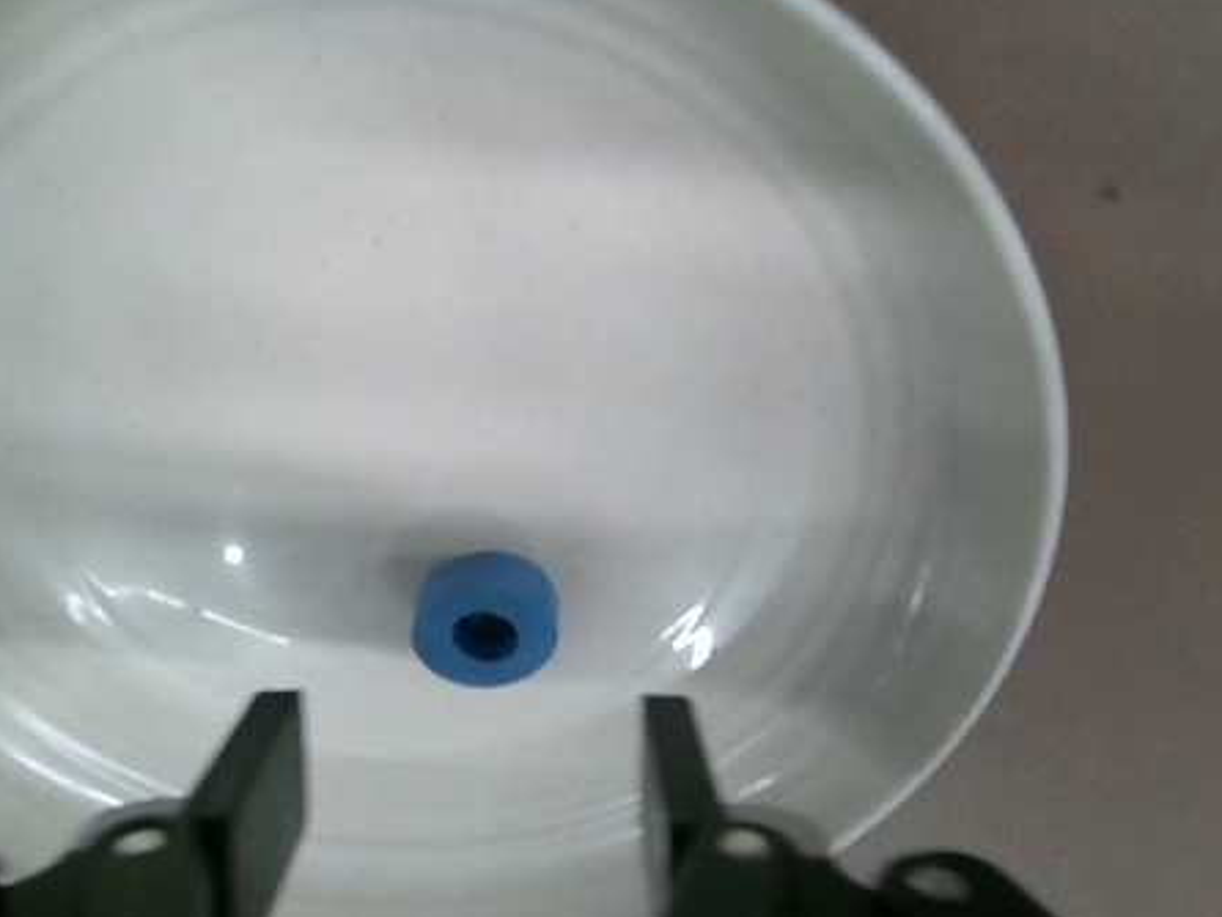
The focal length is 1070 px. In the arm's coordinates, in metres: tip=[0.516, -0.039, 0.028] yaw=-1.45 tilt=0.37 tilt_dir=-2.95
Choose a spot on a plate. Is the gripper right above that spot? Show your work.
Plate: pixel (245, 231)
Where the gripper would land: (479, 658)
Error right in the image ≈ -0.031 m
Error up in the image ≈ 0.075 m
Image right, in the arm's axes = (cos(yaw), sin(yaw)) = (cos(-1.45), sin(-1.45)) = (0.121, -0.993)
Image up, in the arm's axes = (-sin(yaw), cos(yaw)) = (0.993, 0.121)
Move = error right * image right + error up * image up = -0.031 * (0.121, -0.993) + 0.075 * (0.993, 0.121) = (0.071, 0.040) m
Goal = tip + move = (0.516, -0.039) + (0.071, 0.040) = (0.587, 0.001) m
Length of the move = sqrt(0.071^2 + 0.040^2) = 0.081 m
Lined up (within 0.02 m)? 0.081 >= 0.02, so no
